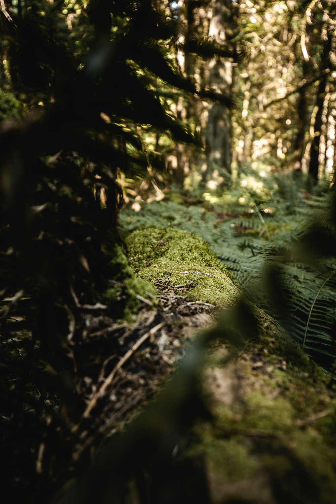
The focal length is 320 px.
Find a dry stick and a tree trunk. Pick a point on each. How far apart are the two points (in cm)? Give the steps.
Dry stick: at (119, 367), depth ≈ 72.0 cm
Tree trunk: at (320, 110), depth ≈ 506.1 cm
Difference in the image plane ≈ 352.4 cm
Depth difference = 506.1 − 72.0 = 434.1 cm
Distance = √(difference in the image plane² + depth difference²) = √(352.4² + 434.1²) = 559.1 cm
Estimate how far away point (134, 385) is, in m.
0.696
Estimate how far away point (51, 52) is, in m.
0.740
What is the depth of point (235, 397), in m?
0.619
